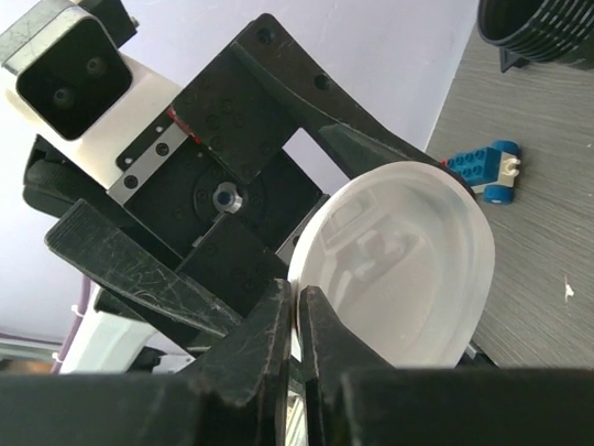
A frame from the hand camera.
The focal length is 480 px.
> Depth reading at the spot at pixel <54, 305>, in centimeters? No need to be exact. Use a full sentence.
The picture puts the spot at pixel <54, 305> at a depth of 72 cm.
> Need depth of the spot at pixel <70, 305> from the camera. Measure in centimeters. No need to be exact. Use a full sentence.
Measured from the camera, the spot at pixel <70, 305> is 73 cm away.
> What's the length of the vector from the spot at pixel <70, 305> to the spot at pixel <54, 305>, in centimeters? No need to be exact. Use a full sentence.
The 3D distance between the spot at pixel <70, 305> and the spot at pixel <54, 305> comes to 2 cm.
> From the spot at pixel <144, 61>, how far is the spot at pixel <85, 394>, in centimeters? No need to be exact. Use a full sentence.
The real-world distance between the spot at pixel <144, 61> and the spot at pixel <85, 394> is approximately 66 cm.
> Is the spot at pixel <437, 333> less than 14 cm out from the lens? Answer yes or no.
No.
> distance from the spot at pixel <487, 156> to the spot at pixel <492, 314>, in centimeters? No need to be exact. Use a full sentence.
The estimated distance from the spot at pixel <492, 314> to the spot at pixel <487, 156> is 16 cm.
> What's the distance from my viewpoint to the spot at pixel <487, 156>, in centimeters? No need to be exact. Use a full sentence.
The spot at pixel <487, 156> sits 47 cm from the camera.
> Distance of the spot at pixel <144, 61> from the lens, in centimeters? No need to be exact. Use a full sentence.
The depth of the spot at pixel <144, 61> is 63 cm.
